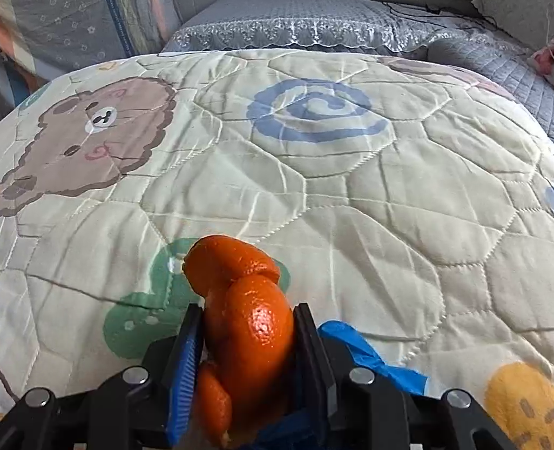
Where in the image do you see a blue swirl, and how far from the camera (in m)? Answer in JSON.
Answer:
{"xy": [317, 112], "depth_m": 0.254}

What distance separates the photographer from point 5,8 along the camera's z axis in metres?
1.124

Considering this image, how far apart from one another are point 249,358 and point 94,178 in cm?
20.1

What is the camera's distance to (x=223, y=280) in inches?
4.44

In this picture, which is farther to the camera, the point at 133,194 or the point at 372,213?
the point at 133,194

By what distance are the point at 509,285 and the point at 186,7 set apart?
7.386ft

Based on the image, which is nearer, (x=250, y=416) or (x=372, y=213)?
(x=250, y=416)

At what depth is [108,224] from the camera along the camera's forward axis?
0.189m

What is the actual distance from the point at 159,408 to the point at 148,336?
0.083m

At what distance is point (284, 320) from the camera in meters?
0.101

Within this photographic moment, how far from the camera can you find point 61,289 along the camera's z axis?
0.158 m

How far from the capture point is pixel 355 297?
0.146 m

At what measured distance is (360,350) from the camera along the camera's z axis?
0.370 ft

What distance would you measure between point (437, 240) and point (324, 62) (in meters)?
0.253

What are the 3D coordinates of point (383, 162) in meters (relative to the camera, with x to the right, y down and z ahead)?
(0.069, -0.040, 0.204)

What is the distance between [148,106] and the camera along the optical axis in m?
0.295

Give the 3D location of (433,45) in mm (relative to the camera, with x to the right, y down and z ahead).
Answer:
(553, -614, 935)
